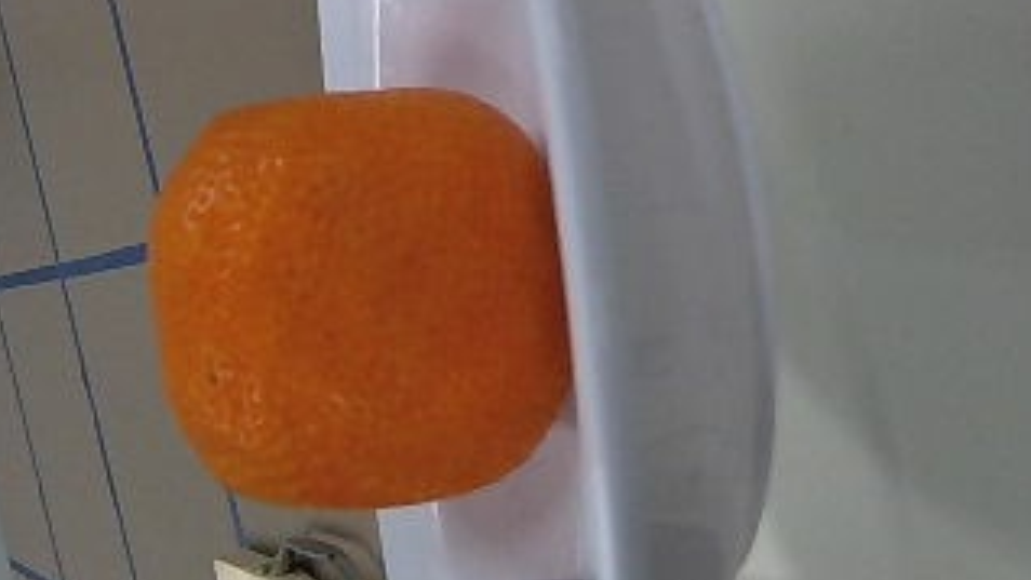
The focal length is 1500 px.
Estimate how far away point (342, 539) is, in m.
0.57
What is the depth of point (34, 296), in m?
0.97
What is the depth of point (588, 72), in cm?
13.1
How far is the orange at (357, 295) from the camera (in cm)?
16.5
